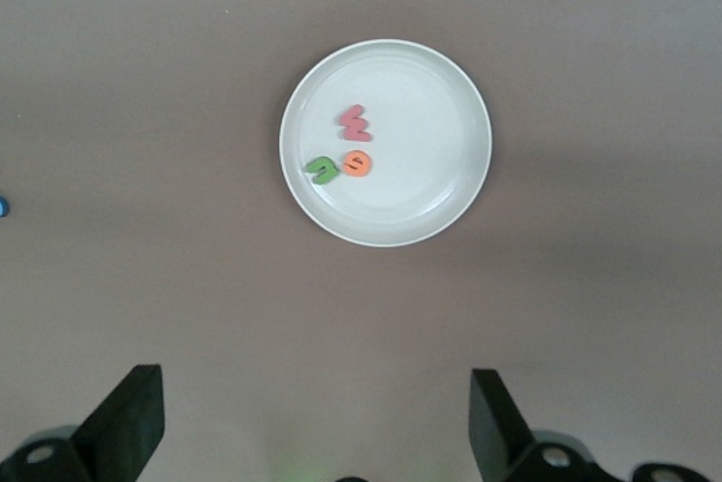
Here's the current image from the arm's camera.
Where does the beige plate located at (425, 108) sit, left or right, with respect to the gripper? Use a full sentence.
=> In this image, the beige plate located at (425, 108) sits on the gripper's right.
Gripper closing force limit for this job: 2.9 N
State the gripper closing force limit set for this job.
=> 2.9 N
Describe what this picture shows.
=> A round white plate holding three small colored pieces sits on a plain grayish-brown surface, with black gripper parts at the bottom edge.
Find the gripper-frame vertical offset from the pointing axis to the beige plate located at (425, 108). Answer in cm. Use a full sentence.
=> In the wrist view, the vertical jog that puts the tool tip in line with the beige plate located at (425, 108) is 9.7 cm up.
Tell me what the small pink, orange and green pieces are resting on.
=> A white plate
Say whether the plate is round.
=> Yes, it is round.
